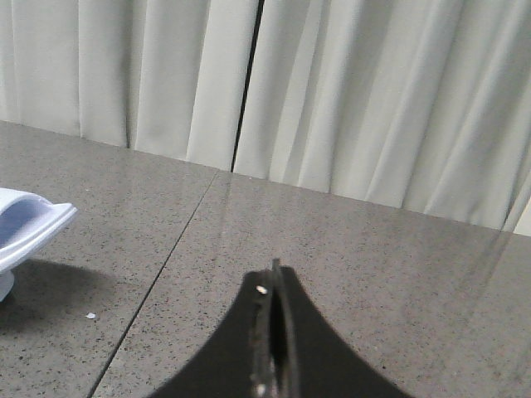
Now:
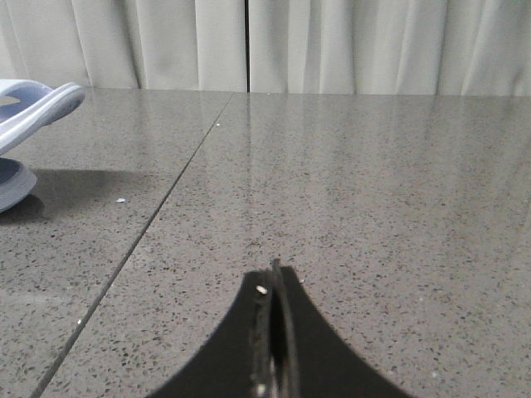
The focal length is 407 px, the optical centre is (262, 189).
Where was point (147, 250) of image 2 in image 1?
[107, 393]
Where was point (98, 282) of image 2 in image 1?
out of view
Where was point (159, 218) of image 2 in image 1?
[124, 347]
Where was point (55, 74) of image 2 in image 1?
[47, 117]
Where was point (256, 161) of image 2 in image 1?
[226, 277]
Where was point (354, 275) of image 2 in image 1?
out of view
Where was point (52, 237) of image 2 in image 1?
[20, 359]
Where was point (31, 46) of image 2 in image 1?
[28, 88]
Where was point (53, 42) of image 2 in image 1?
[51, 90]
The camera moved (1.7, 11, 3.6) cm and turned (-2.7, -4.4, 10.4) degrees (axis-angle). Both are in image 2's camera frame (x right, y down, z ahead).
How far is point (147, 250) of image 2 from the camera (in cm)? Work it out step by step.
Match in image 1: (107, 393)
Lens distortion: small
With the camera's turn undone = (107, 393) rotated by (2.7, 4.4, -10.4) degrees = (180, 386)
Shift in y = 386 - 250 = 136 px
Pixels from centre = 386 - 189 = 197 px
Depth = (focal length · move down - pixels from centre · move ahead) / shift = (407 · 11 - 197 · 3.6) / 136 = (4477 - 709.2) / 136 = 3767.8 / 136 = 27.7 cm
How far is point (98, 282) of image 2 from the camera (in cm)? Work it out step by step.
Match in image 1: out of view, so can't triangulate
Depth by eye ≈ 25.4 cm
